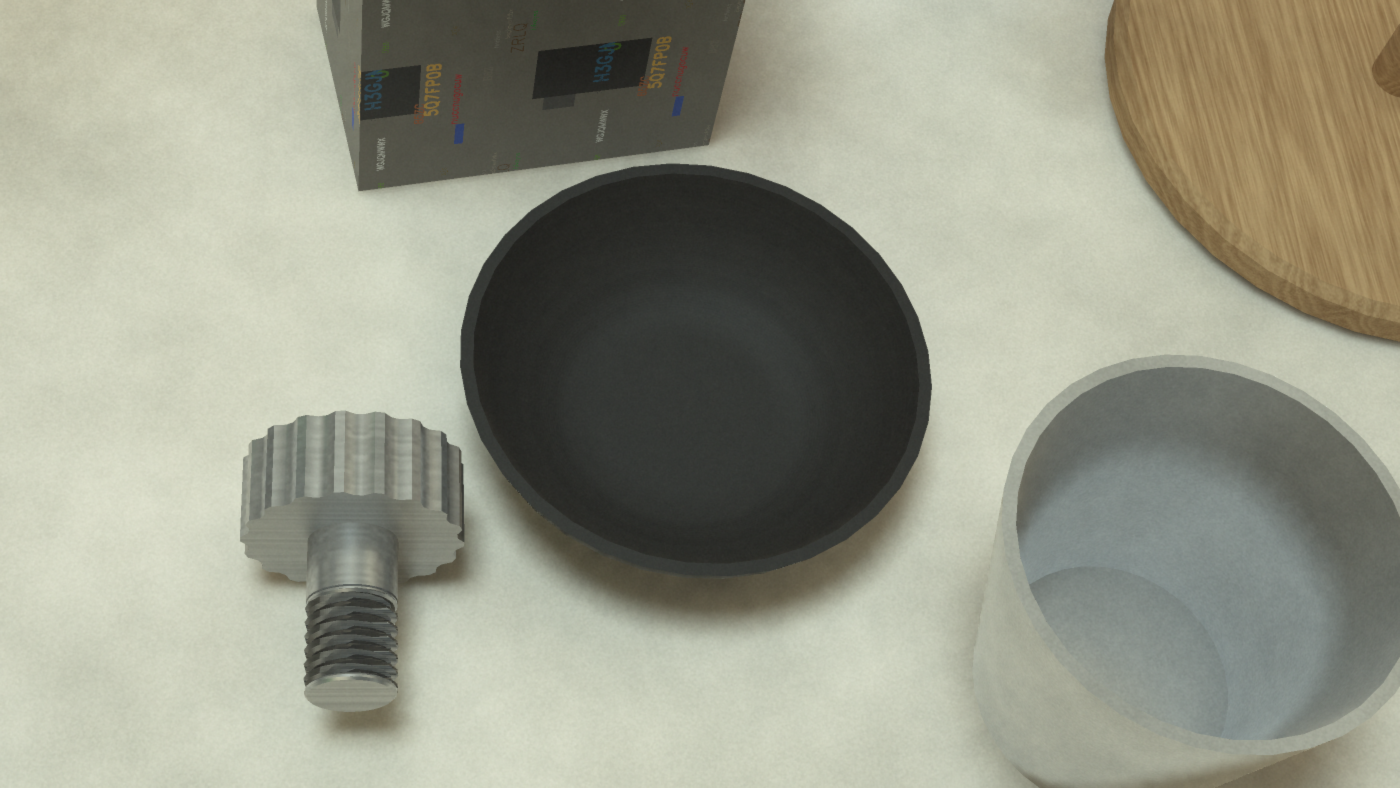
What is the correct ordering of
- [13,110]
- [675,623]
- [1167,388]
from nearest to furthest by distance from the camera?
[1167,388] → [675,623] → [13,110]

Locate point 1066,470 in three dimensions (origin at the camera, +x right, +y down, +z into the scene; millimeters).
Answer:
(81, 17, 483)

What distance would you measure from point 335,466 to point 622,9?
13.1 cm

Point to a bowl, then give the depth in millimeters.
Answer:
[695,370], 532 millimeters

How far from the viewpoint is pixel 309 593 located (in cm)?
46.4

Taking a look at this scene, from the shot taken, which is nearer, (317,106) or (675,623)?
(675,623)

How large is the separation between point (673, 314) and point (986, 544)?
9.4cm

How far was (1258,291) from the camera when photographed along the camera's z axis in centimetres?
57.4

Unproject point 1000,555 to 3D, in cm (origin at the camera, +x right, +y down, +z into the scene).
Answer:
(6.1, 3.3, 44.6)

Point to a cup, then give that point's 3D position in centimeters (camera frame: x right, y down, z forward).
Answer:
[1186,580], at (11.4, 4.4, 51.6)

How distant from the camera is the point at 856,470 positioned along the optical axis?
51.3 cm

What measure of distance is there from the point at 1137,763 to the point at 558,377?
16.5cm

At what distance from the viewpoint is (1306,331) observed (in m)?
0.570

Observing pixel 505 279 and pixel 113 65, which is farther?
pixel 113 65

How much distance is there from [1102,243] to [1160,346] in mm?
33

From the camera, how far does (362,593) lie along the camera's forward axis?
1.510 feet

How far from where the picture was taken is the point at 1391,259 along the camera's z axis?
56.8 centimetres

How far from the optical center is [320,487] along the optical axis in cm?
45.7

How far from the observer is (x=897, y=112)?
0.586 metres
